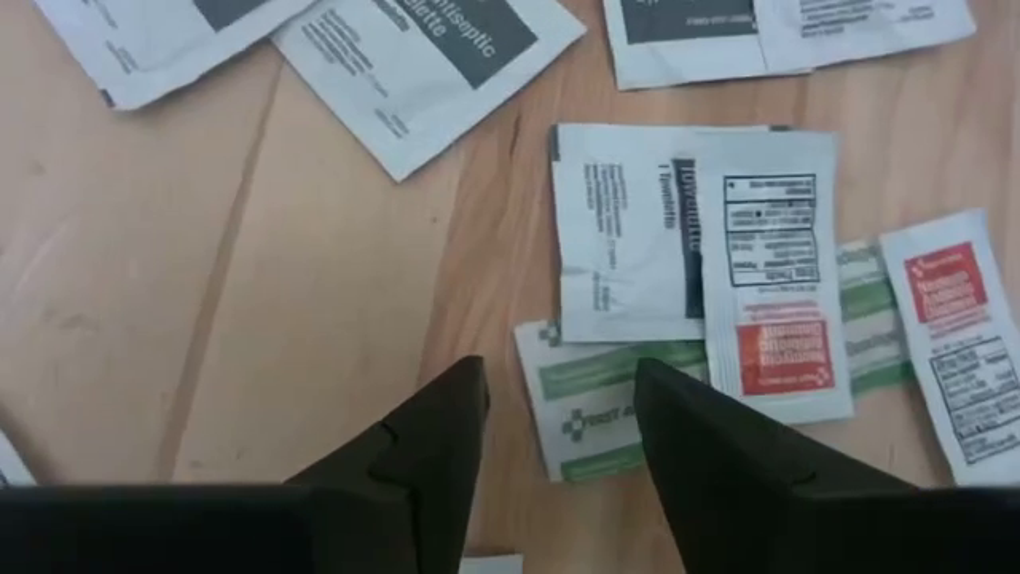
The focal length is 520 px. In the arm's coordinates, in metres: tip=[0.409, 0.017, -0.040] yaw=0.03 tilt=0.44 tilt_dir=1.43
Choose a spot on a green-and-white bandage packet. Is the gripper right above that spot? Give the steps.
Green-and-white bandage packet: at (579, 375)
Going straight down, the gripper lands at: (561, 375)
Error right in the picture ≈ 0.000 m
Error up in the picture ≈ 0.001 m
Picture right, in the arm's axes = (cos(yaw), sin(yaw)) = (cos(0.03), sin(0.03)) = (1.000, 0.030)
Picture up, in the arm's axes = (-sin(yaw), cos(yaw)) = (-0.030, 1.000)
Move = error right × picture right + error up × picture up = 0.000 × (1.000, 0.030) + 0.001 × (-0.030, 1.000) = (0.000, 0.001) m
Target = tip + move = (0.409, 0.017) + (0.000, 0.001) = (0.409, 0.018) m
Length of the move = √(0.000² + 0.001²) = 0.001 m
Lined up (within 0.02 m)? 0.001 < 0.02, so yes
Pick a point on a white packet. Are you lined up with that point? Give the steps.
White packet: at (411, 78)
Going straight down, the gripper lands at: (561, 375)
Error right in the picture ≈ -0.030 m
Error up in the picture ≈ 0.055 m
Picture right, in the arm's axes = (cos(yaw), sin(yaw)) = (cos(0.03), sin(0.03)) = (1.000, 0.030)
Picture up, in the arm's axes = (-sin(yaw), cos(yaw)) = (-0.030, 1.000)
Move = error right × picture right + error up × picture up = -0.030 × (1.000, 0.030) + 0.055 × (-0.030, 1.000) = (-0.032, 0.054) m
Target = tip + move = (0.409, 0.017) + (-0.032, 0.054) = (0.377, 0.071) m
Length of the move = √((-0.032)² + 0.054²) = 0.063 m
Lined up (within 0.02 m)? 0.063 ≥ 0.02, so no
